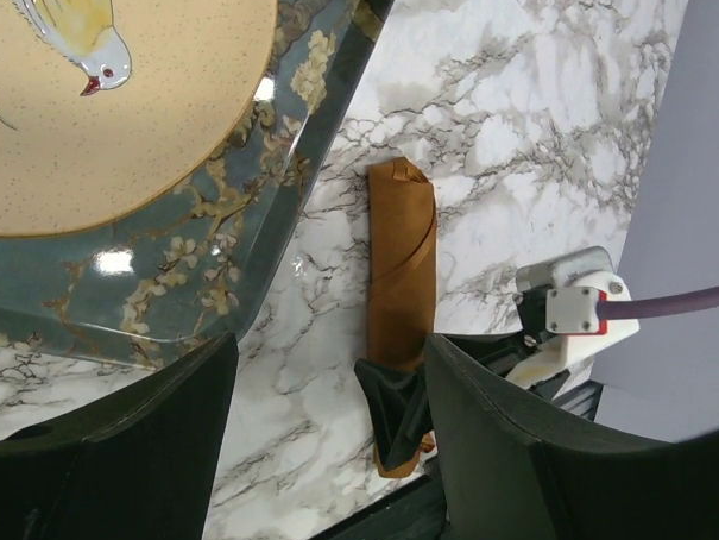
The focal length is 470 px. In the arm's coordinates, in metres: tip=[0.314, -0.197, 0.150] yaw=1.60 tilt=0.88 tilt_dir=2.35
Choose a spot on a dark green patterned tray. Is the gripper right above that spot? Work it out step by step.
Dark green patterned tray: pixel (136, 289)
Spot straight below the gripper: (171, 263)
Offset right in the image ≈ -0.019 m
Offset up in the image ≈ -0.009 m
Image right, in the arm's axes = (cos(yaw), sin(yaw)) = (cos(1.60), sin(1.60)) = (-0.029, 1.000)
Image up, in the arm's axes = (-sin(yaw), cos(yaw)) = (-1.000, -0.029)
Move = offset right × image right + offset up × image up = -0.019 × (-0.029, 1.000) + (-0.009) × (-1.000, -0.029) = (0.010, -0.019) m
New position = tip + move = (0.314, -0.197) + (0.010, -0.019) = (0.324, -0.216) m
Length of the move = √(0.010² + (-0.019)²) = 0.021 m
Lined up (within 0.02 m)? 0.021 ≥ 0.02, so no
